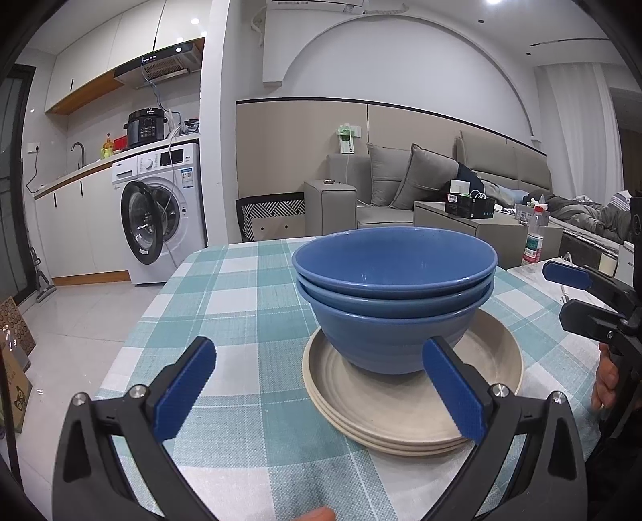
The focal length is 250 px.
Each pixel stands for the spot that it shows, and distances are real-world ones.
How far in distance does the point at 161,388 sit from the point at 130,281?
1.914 m

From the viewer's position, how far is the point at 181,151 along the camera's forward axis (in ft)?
3.668

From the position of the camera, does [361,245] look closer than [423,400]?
No

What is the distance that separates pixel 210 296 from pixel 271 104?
5.852ft

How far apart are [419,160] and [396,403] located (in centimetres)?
149.8

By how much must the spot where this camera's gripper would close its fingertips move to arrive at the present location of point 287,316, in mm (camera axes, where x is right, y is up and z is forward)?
(-41, -32, 191)

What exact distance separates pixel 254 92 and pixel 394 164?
4.045 feet

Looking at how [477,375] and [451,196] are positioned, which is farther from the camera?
[451,196]

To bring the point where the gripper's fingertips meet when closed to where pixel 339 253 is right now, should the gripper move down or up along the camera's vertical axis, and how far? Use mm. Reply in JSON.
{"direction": "up", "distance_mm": 48}

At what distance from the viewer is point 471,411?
6.2 centimetres

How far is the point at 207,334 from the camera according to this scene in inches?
10.96

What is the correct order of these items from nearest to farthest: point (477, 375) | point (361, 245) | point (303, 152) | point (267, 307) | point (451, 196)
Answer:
1. point (477, 375)
2. point (361, 245)
3. point (267, 307)
4. point (451, 196)
5. point (303, 152)

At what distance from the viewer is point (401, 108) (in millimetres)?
1712

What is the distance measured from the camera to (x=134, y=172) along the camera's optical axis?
1.075 metres

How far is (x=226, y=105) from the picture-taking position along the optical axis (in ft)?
4.054

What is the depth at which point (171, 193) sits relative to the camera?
118.1 cm

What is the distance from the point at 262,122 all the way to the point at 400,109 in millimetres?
1158

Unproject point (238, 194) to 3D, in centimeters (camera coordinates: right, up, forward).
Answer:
(-63.7, 56.6, 182.5)

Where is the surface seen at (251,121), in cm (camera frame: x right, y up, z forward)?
(-51.9, 111.7, 160.7)

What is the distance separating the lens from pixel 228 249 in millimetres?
584

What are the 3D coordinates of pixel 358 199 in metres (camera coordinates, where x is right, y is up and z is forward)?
(0.301, 0.504, 1.804)

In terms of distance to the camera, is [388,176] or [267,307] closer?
[267,307]

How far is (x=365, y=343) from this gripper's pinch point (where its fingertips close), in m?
0.040

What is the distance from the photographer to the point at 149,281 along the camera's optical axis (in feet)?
4.426

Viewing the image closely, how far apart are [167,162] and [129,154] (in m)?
0.345

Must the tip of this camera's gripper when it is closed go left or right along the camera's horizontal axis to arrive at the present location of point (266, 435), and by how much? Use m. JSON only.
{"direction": "left", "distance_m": 0.041}

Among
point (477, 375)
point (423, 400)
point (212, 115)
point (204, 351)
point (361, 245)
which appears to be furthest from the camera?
point (212, 115)
